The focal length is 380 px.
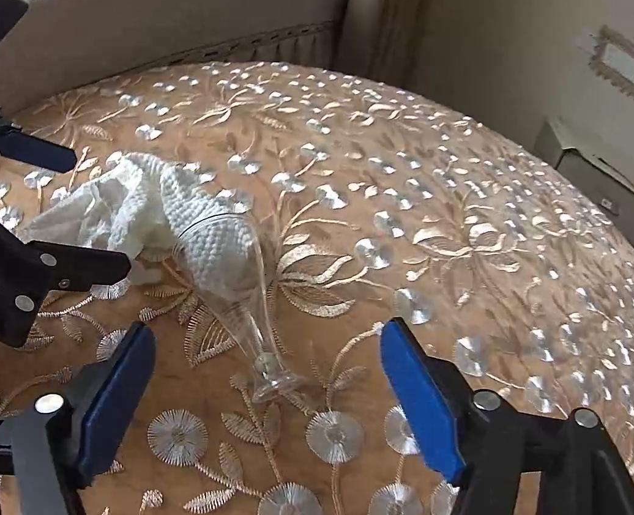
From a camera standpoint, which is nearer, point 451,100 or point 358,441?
point 358,441

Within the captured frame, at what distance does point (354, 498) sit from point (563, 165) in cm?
114.5

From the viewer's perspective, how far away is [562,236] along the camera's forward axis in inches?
12.23

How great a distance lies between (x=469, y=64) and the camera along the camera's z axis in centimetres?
117.6

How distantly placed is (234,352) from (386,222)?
0.141 m

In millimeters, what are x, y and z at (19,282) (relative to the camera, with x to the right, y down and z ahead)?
(-104, 11, 103)

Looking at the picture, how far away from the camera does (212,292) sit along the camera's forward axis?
0.172 metres

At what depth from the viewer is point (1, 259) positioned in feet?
0.329

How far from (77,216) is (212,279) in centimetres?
7.9

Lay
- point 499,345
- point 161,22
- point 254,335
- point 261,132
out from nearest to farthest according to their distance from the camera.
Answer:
1. point 254,335
2. point 499,345
3. point 261,132
4. point 161,22

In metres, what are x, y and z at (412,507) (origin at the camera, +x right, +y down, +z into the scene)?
(0.044, 0.106, 0.131)

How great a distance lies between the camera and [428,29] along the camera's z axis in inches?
44.86

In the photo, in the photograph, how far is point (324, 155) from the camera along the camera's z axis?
0.301 m

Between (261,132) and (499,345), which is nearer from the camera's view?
(499,345)

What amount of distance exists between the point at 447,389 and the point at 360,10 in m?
0.976

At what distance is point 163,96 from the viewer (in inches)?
12.69

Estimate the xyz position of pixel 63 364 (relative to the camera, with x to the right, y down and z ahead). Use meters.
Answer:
(-0.111, 0.050, 0.135)

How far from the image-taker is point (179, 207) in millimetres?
191

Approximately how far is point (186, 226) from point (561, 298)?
0.882 ft

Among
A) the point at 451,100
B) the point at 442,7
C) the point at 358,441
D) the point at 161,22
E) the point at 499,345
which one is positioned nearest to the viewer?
the point at 358,441

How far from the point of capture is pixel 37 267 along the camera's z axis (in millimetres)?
109

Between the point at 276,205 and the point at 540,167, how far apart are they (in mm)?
373

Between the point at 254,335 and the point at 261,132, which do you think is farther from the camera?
the point at 261,132
